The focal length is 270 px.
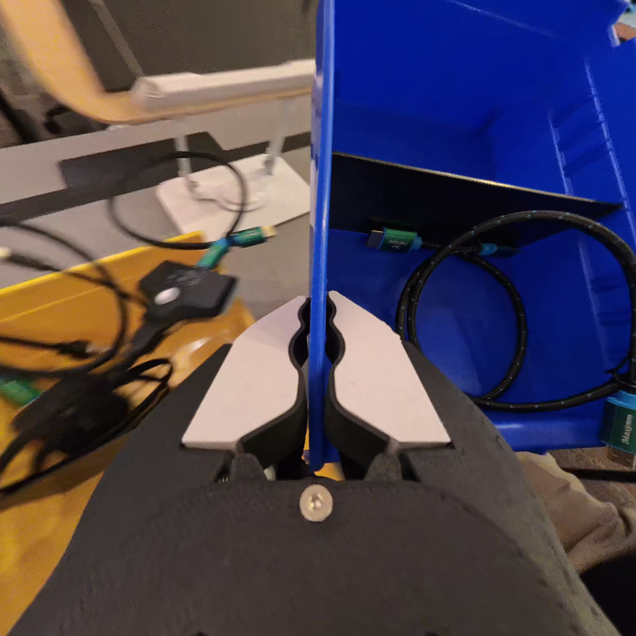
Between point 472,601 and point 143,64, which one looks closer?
point 472,601

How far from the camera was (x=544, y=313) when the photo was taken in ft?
0.678

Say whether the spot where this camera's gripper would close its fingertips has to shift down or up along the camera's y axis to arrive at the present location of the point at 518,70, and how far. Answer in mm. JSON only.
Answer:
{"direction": "up", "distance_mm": 186}

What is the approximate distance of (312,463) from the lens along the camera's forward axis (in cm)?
10.0

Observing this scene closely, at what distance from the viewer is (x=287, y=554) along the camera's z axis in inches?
1.69

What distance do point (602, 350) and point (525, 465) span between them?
22.4cm

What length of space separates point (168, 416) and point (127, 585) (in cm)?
3.4

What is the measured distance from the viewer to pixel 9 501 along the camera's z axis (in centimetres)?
18.2

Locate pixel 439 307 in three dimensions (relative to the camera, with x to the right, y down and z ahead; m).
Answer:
(0.096, -0.009, 0.211)

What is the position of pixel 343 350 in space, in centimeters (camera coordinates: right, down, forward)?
(0.9, 1.1, 9.0)

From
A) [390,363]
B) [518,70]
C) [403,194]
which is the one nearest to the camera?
[390,363]

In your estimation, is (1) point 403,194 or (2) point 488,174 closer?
(1) point 403,194

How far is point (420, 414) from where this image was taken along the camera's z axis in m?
0.069

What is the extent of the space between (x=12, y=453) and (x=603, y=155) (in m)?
0.443

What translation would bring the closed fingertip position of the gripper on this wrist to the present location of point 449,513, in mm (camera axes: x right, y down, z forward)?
(23, 45, -95)

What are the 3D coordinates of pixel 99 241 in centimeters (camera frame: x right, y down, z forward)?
(-30.0, -10.4, 36.6)

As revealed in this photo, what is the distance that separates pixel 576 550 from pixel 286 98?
57.2 centimetres

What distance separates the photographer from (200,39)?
0.848 ft

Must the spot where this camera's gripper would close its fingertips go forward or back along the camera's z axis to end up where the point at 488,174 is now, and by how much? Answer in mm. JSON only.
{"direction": "forward", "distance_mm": 104}

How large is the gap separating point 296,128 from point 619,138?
53.9cm

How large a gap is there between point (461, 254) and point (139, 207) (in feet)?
1.465

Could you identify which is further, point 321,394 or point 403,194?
point 403,194

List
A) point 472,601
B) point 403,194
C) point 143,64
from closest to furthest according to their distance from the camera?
point 472,601
point 403,194
point 143,64

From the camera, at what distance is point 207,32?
0.855 feet

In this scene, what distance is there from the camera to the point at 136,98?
245 millimetres

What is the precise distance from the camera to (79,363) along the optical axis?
0.266 meters

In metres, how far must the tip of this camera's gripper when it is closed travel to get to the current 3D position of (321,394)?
0.058
